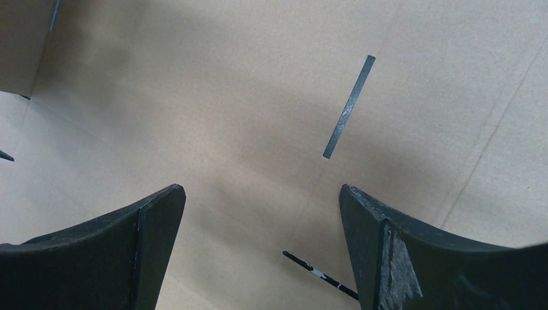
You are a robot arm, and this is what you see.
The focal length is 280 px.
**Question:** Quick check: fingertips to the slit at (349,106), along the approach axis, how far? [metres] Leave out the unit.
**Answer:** 0.036

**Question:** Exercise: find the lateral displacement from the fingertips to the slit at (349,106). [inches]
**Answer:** right by 1.9

